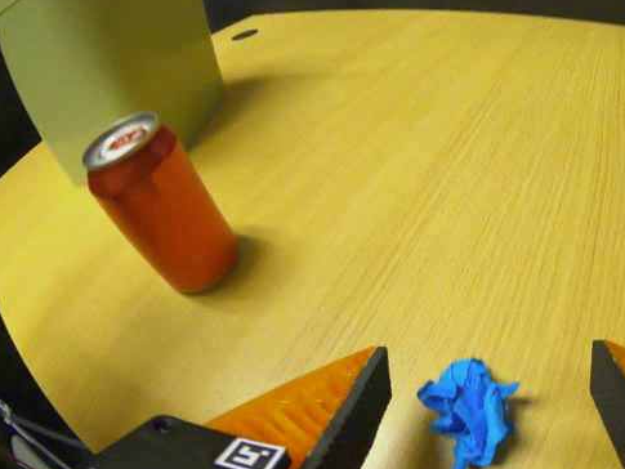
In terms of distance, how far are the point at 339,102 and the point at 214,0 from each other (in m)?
0.735

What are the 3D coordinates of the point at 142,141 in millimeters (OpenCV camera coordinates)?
(-99, -50, 211)

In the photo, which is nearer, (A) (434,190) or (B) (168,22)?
(A) (434,190)

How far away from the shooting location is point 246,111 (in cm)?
45.9

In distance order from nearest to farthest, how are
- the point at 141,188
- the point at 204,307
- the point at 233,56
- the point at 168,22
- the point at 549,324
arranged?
the point at 549,324 < the point at 141,188 < the point at 204,307 < the point at 168,22 < the point at 233,56

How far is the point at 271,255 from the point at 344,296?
0.223 ft

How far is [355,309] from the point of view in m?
0.235

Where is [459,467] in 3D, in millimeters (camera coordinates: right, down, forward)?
(49, 120, 150)

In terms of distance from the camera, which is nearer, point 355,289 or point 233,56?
point 355,289

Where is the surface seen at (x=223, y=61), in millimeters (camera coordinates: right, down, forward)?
(-173, -304, 627)

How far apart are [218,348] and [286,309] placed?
0.054 meters

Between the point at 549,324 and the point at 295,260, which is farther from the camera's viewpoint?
the point at 295,260

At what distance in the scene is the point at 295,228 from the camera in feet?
0.975

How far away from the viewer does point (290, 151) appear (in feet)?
1.220

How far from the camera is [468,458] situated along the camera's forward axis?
0.147m

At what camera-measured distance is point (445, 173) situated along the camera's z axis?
0.289 m

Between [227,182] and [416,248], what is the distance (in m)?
0.194

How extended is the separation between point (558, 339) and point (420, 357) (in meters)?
0.072

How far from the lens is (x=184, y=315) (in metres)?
0.273

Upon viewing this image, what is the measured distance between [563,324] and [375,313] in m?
0.103

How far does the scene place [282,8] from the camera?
0.776m

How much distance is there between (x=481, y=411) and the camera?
15.5 centimetres

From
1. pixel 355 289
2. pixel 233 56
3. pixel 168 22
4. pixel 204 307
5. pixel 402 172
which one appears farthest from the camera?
pixel 233 56
